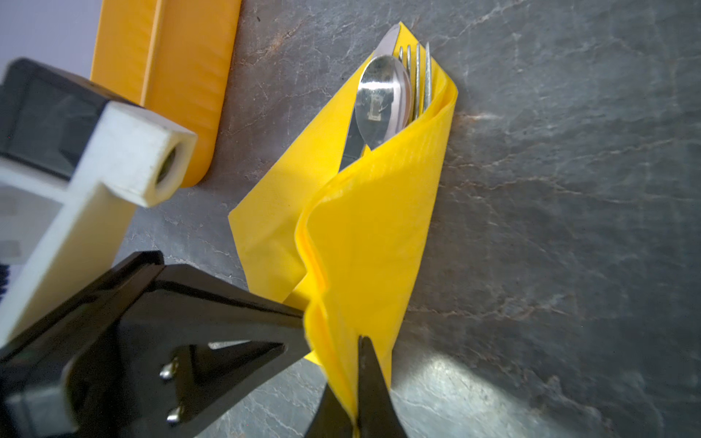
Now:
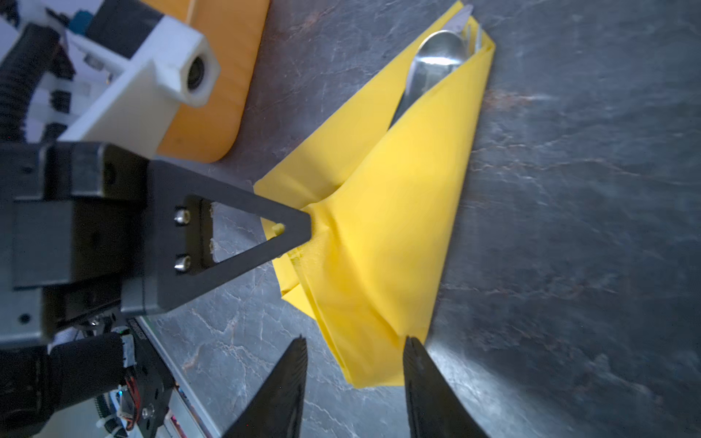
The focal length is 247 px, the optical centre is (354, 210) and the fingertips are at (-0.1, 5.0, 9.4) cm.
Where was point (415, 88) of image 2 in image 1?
[361, 114]
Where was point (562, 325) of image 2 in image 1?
[516, 346]
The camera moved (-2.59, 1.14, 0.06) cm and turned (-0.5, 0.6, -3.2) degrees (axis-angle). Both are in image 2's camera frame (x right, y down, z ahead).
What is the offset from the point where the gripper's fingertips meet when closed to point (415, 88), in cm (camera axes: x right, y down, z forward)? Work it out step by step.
In image 1: (361, 114)
Lens distortion: small
Without the rotation = (361, 114) rotated by (0.5, -0.6, 3.2) degrees = (364, 112)
Parallax in x = 364 - 415 = -51 px
Pixels from centre = 364 - 354 = 10 px
Depth = (focal length · move right - pixels from centre · move ahead) / parallax = (247 · (-2.59) - 10 · 0.06) / (-51) = (-639.73 - 0.6) / (-51) = -640.33 / (-51) = 12.6 cm
Right of the camera ≈ 3.1 cm
Down from the camera ≈ -5.8 cm
Offset = (right, down, depth) - fingertips = (3.1, -5.8, 12.6) - (-0.1, 5.0, 9.4) = (3.2, -10.8, 3.2) cm
Is that point where the fingertips would close? no
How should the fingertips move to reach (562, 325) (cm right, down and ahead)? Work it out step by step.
In image 1: (516, 346)
Lens distortion: small
Without the rotation = (516, 346) rotated by (0.5, -0.6, 3.2) degrees = (504, 351)
Parallax in x = 504 - 562 = -58 px
Pixels from centre = 504 - 354 = 150 px
Depth = (focal length · move right - pixels from centre · move ahead) / parallax = (247 · (-2.59) - 150 · 0.06) / (-58) = (-639.73 - 9) / (-58) = -648.73 / (-58) = 11.2 cm
Right of the camera ≈ 9.5 cm
Down from the camera ≈ 4.9 cm
Offset = (right, down, depth) - fingertips = (9.5, 4.9, 11.2) - (-0.1, 5.0, 9.4) = (9.6, -0.1, 1.8) cm
Is that point where the fingertips would close? no
